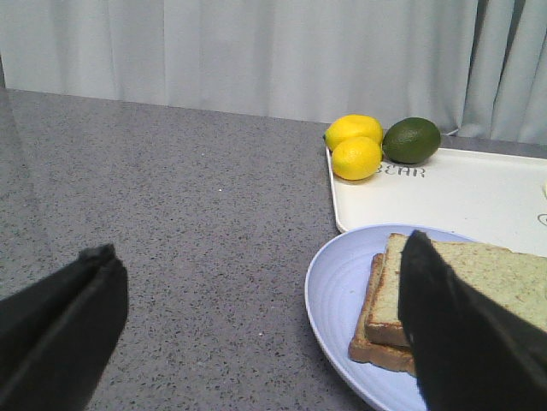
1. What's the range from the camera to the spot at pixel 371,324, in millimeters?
About 297mm.
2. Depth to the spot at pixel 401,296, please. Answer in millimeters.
About 107mm.
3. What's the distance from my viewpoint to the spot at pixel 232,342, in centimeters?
About 32cm.
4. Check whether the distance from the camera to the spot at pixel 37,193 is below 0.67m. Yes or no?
Yes.
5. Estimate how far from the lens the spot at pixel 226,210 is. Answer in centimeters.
About 48cm.
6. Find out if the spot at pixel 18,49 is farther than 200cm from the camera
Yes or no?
No.
